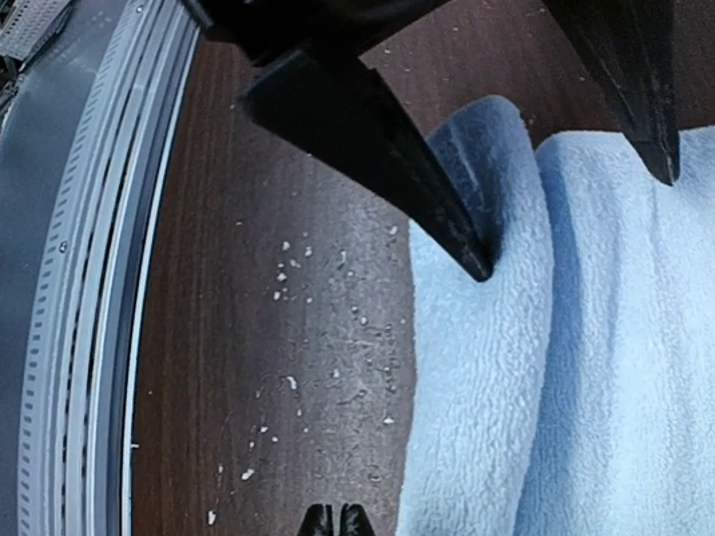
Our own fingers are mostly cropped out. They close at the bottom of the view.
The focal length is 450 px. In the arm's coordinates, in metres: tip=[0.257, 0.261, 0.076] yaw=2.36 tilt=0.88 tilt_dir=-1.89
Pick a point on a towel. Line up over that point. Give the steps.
Towel: at (578, 471)
Going straight down, the gripper lands at: (393, 503)
Offset right in the image ≈ 0.052 m
Offset up in the image ≈ 0.005 m
Image right, in the arm's axes = (cos(yaw), sin(yaw)) = (cos(2.36), sin(2.36)) = (-0.710, 0.704)
Image up, in the arm's axes = (-sin(yaw), cos(yaw)) = (-0.704, -0.710)
Move = offset right × image right + offset up × image up = 0.052 × (-0.710, 0.704) + 0.005 × (-0.704, -0.710) = (-0.040, 0.033) m
New position = tip + move = (0.257, 0.261) + (-0.040, 0.033) = (0.217, 0.294) m
Length of the move = √((-0.040)² + 0.033²) = 0.052 m
Lined up before moving (within 0.02 m)? 0.052 ≥ 0.02, so no
